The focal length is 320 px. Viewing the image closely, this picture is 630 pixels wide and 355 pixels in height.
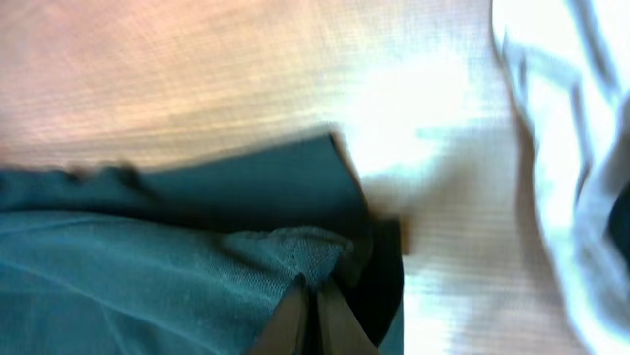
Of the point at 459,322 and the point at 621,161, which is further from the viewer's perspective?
the point at 459,322

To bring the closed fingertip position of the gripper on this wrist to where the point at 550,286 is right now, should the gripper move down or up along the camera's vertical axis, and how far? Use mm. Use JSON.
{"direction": "down", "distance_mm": 25}

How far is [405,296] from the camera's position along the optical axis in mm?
201

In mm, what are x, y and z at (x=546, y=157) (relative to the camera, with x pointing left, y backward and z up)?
(-103, -139, 8)

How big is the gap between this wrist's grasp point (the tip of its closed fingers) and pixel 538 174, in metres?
0.12

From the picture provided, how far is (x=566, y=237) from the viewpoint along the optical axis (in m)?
0.13

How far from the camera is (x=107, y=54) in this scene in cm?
28.3

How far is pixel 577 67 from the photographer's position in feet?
0.41

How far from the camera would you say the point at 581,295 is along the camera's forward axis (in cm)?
12.8

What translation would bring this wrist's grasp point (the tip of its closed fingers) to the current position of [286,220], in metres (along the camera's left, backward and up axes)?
(0.018, -0.132, 0.003)

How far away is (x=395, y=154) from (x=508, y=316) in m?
0.11

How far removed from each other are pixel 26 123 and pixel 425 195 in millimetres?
403

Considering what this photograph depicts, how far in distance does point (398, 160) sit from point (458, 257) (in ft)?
0.22

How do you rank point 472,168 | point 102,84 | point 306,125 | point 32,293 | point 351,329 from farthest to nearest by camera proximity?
point 32,293 → point 102,84 → point 306,125 → point 472,168 → point 351,329

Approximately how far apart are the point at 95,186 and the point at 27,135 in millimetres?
120

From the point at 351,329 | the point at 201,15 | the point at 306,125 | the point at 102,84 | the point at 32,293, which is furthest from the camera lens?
the point at 32,293

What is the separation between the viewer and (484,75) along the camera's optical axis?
176 millimetres

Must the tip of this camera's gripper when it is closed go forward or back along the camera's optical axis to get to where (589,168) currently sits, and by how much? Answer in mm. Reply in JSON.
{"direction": "forward", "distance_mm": 29}

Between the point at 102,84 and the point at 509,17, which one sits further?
the point at 102,84

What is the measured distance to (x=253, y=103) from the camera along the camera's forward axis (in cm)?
23.2

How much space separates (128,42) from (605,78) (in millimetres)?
319

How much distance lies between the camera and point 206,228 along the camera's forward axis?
10.08 inches

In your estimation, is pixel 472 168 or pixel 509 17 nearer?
pixel 509 17

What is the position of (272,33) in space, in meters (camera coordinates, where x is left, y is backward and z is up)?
(0.028, -0.222, 0.100)

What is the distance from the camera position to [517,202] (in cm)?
17.5

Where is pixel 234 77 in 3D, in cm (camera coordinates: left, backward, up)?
(5.7, -23.6, 7.3)

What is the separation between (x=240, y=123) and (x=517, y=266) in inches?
7.84
